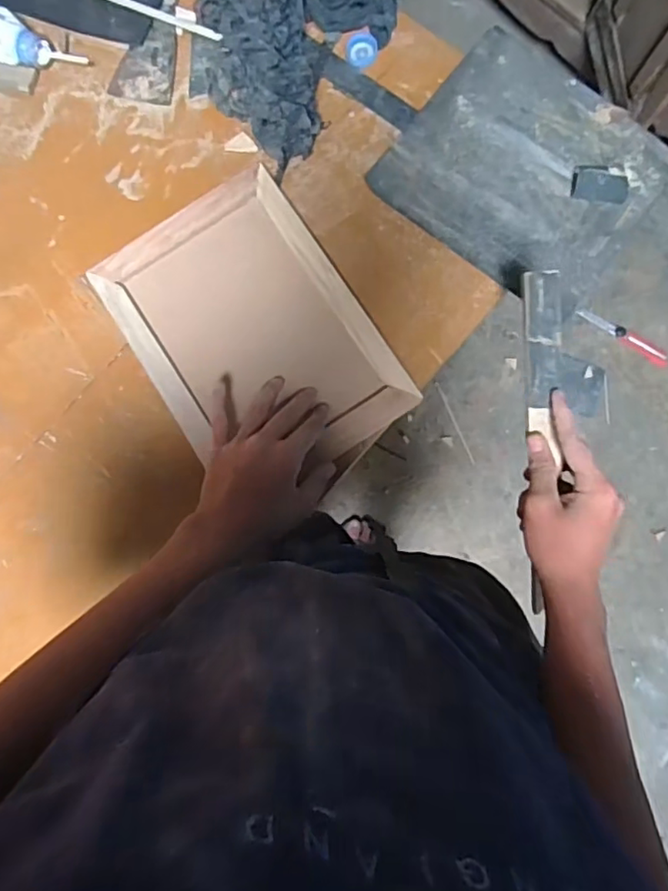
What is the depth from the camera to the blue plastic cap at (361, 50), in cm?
63.0
